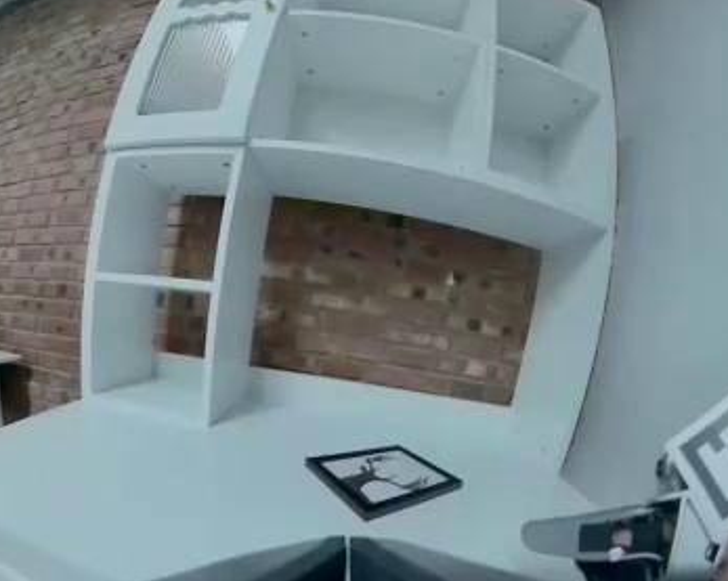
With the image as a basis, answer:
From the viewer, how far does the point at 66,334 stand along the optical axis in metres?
0.784

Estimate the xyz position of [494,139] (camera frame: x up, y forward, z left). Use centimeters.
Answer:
(41.3, 82.5, -33.8)

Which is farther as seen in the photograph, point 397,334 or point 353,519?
point 397,334

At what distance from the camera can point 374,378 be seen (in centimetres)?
83.0

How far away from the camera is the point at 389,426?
673mm

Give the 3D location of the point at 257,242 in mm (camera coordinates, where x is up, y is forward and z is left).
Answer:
(111, 687, 229)

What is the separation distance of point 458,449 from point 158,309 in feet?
2.818

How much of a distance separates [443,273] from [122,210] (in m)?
0.773

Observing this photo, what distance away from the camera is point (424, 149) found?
0.813m

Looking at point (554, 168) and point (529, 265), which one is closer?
point (554, 168)

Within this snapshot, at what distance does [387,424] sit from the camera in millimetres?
681

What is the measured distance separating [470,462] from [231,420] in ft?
1.561

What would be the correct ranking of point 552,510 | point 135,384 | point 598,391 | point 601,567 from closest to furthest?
point 601,567
point 552,510
point 598,391
point 135,384

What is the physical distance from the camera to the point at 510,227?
0.727 meters

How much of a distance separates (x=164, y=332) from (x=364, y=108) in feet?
2.619

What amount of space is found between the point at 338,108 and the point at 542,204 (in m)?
0.548

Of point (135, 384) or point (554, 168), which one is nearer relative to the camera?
point (135, 384)

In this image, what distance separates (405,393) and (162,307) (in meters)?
0.705

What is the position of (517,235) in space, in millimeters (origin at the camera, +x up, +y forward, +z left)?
(146, 765, -372)

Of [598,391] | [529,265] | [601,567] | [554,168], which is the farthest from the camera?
[529,265]

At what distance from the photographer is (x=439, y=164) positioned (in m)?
0.563

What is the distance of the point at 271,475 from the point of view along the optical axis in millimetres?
371

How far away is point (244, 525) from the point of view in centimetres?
25.3
